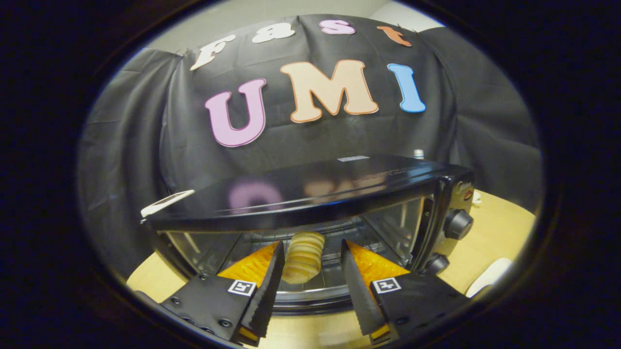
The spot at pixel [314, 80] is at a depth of 480 mm.
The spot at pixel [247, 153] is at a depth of 564 mm.
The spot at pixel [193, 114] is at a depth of 499 mm.
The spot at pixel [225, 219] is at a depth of 87 mm.
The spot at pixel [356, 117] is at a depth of 537 mm.
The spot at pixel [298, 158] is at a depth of 575 mm.
